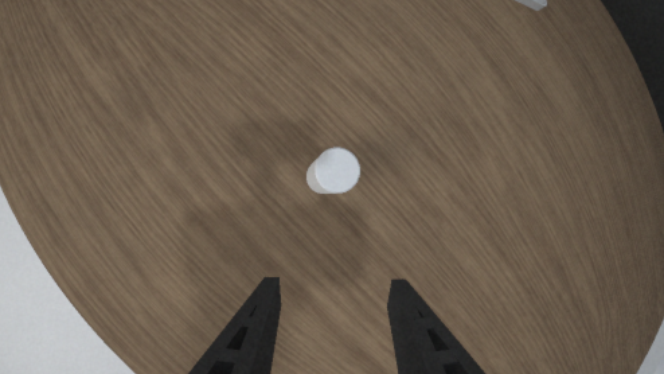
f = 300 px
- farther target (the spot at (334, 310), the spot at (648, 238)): The spot at (648, 238)
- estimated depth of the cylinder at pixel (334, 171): 0.193m
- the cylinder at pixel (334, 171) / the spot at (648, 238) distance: 0.733m
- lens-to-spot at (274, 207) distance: 0.257m
